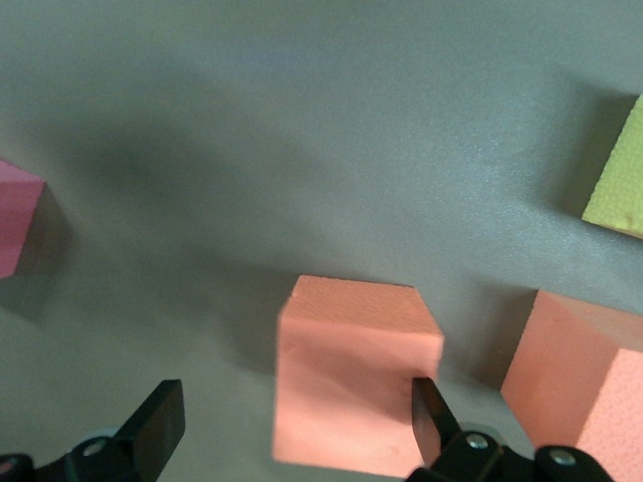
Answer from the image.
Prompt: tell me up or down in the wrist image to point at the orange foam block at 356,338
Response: Up

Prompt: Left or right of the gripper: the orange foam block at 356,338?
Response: Right

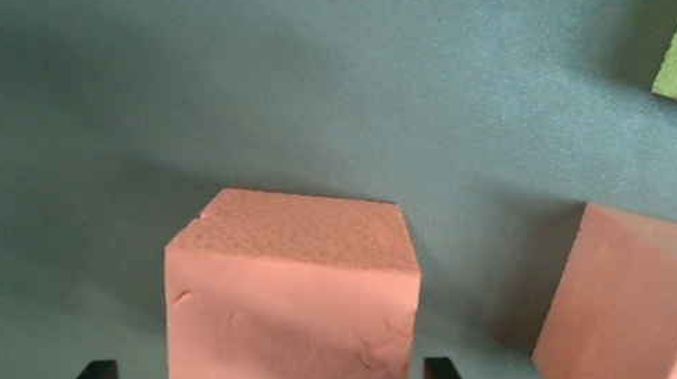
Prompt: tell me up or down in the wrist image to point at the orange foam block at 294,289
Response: Up

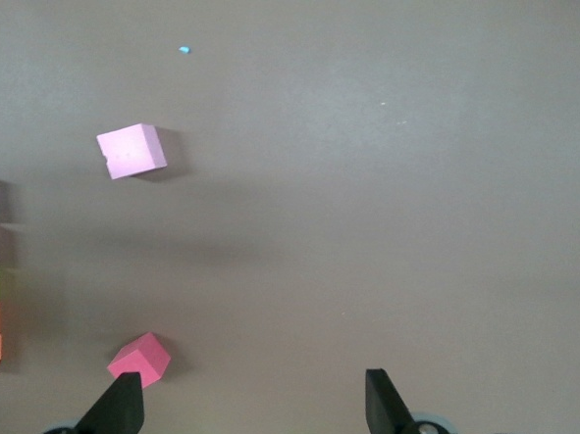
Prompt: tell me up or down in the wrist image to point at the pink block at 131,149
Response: Up

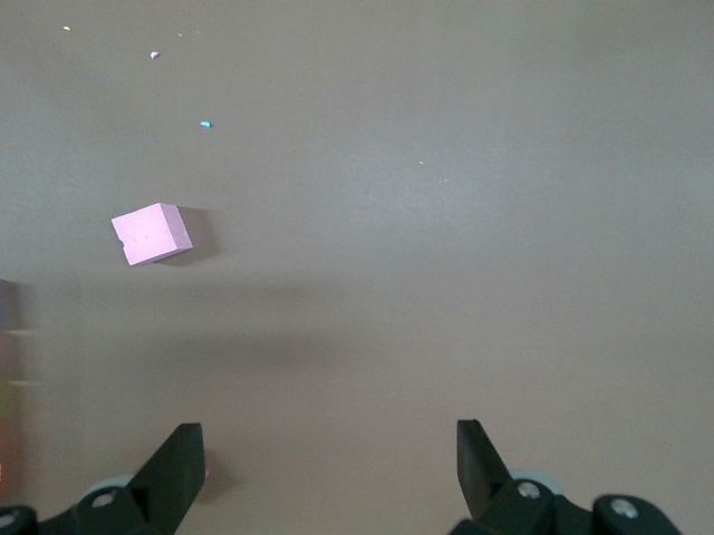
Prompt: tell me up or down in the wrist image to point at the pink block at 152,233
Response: Up

